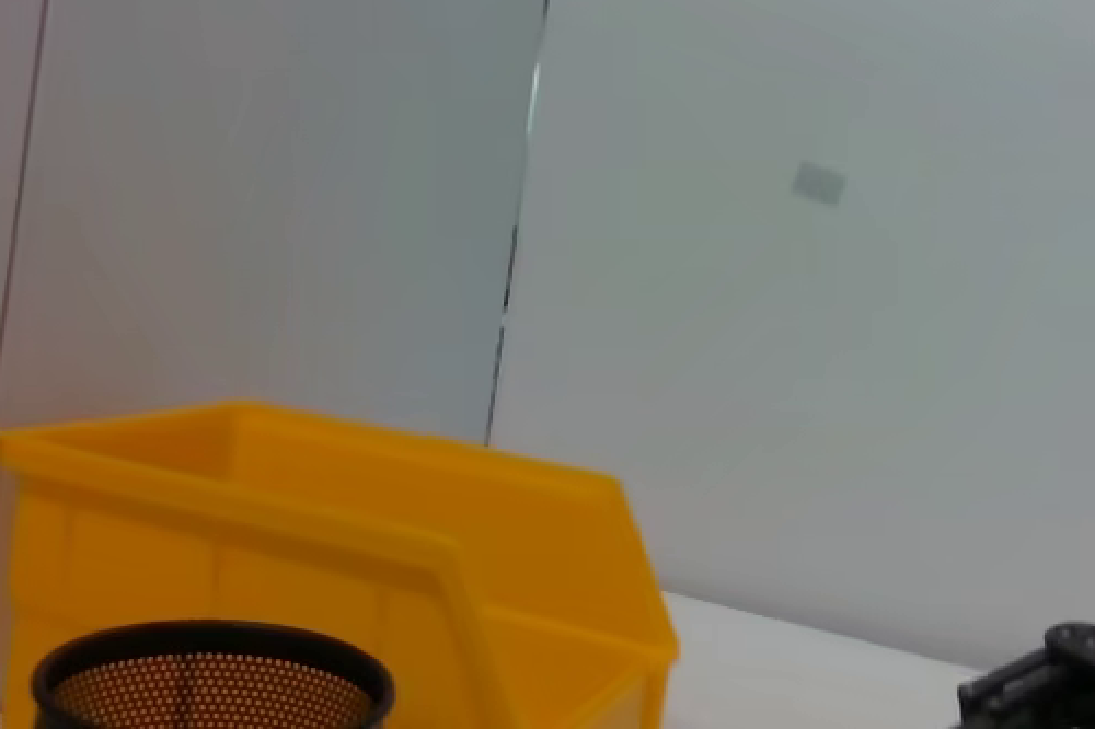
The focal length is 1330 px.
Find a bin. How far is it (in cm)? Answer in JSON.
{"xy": [546, 618], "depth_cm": 53.2}
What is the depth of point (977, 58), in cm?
79.0
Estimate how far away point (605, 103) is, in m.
0.861
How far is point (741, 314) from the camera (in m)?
0.825
